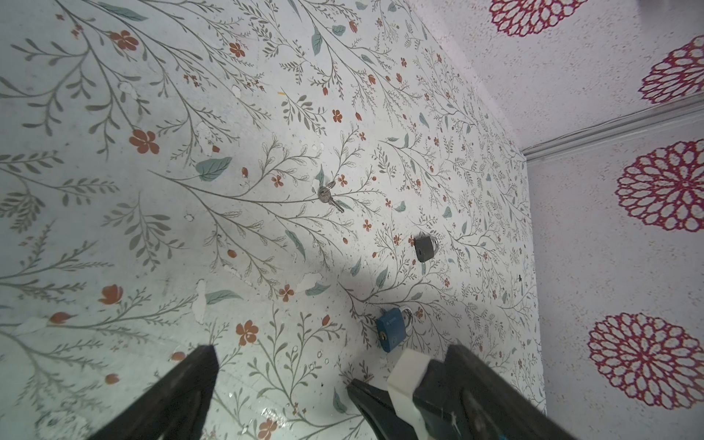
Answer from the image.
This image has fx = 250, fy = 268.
**Question:** Taking leftward in the camera view as positive, is the sideways position of the small dark padlock at x=426, y=243 minus that of the gripper negative or positive?
Options: positive | negative
**Answer:** negative

**Question:** If the robot's rightward approach in the camera view was meant to end in line with the small dark padlock at x=426, y=243, which error did it make, overshot or stopped short?
Options: overshot | stopped short
**Answer:** stopped short

**Question:** In image coordinates where y increases downward, which object has the bigger y value: the blue padlock at x=392, y=329 or the small dark padlock at x=426, y=243?
Options: the small dark padlock | the blue padlock
**Answer:** the blue padlock

